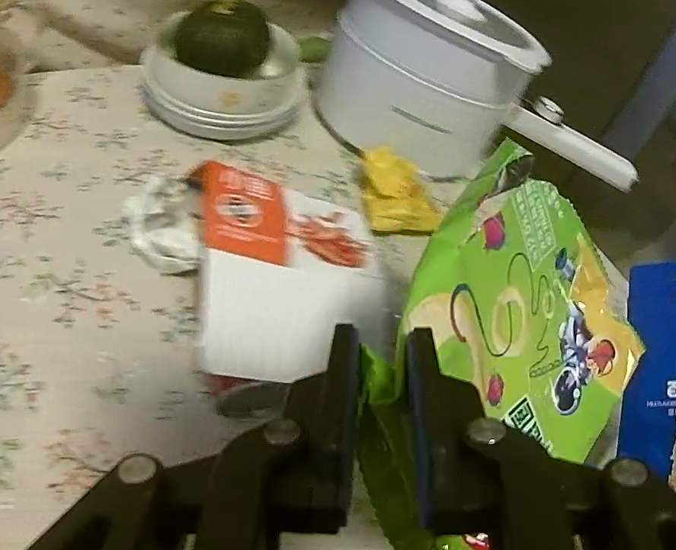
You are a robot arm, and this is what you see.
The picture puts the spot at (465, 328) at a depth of 14.4 centimetres.
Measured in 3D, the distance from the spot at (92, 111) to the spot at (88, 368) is 27.3 centimetres.
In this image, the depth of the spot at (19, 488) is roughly 19.4 centimetres.
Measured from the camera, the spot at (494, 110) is 44.0 centimetres away.
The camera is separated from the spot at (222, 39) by 37.9 centimetres.
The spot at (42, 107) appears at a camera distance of 37.8 centimetres.
